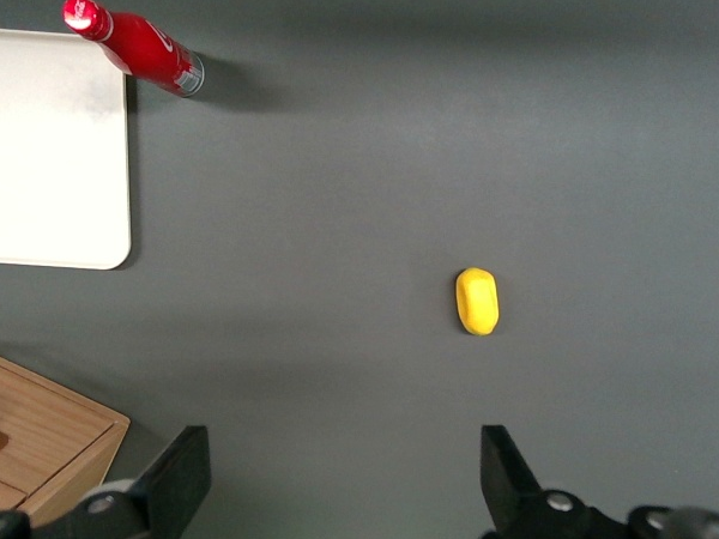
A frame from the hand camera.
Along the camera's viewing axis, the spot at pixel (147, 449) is 612 mm out.
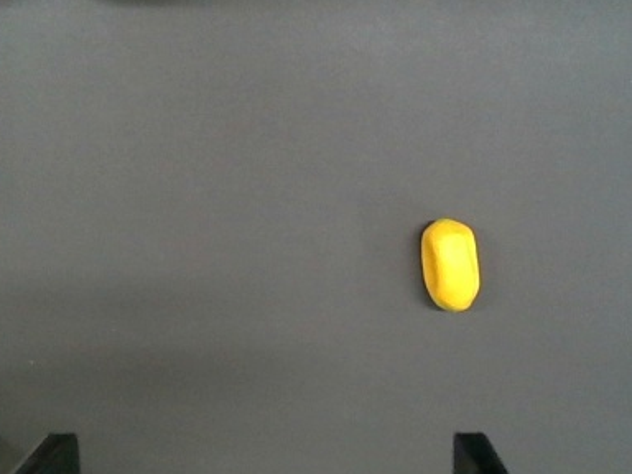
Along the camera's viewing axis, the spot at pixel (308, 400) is 605 mm out.
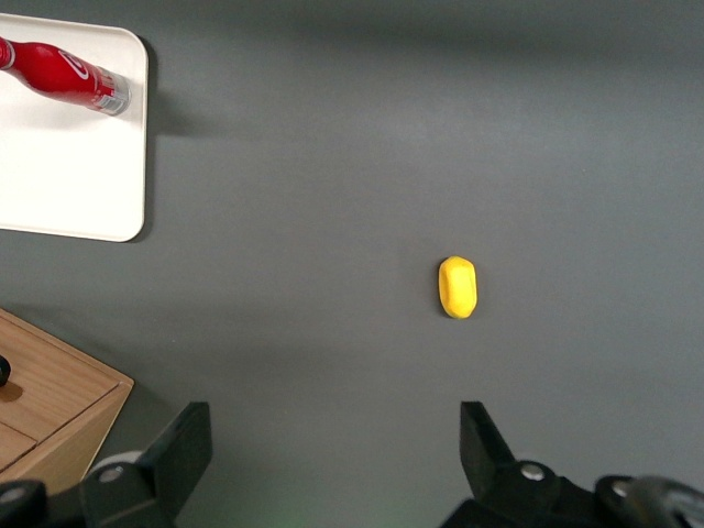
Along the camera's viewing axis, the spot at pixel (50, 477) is 481 mm out.
